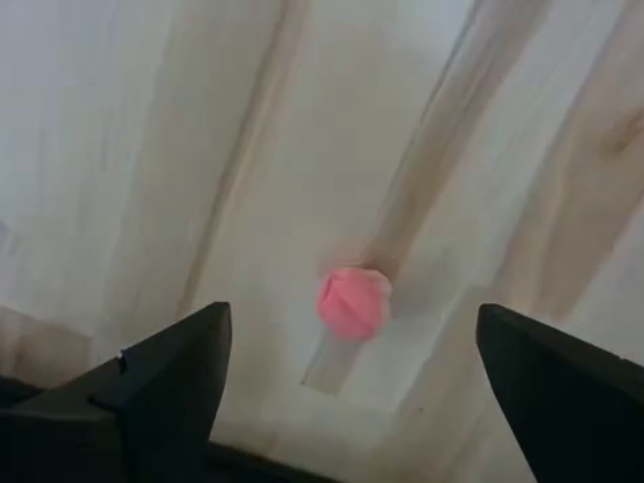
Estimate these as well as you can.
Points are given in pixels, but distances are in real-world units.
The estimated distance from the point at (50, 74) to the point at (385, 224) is 13.2 centimeters.
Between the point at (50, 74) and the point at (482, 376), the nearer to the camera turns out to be the point at (50, 74).
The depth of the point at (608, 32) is 14.7 centimeters.
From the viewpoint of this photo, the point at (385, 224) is 17.0 centimeters away.
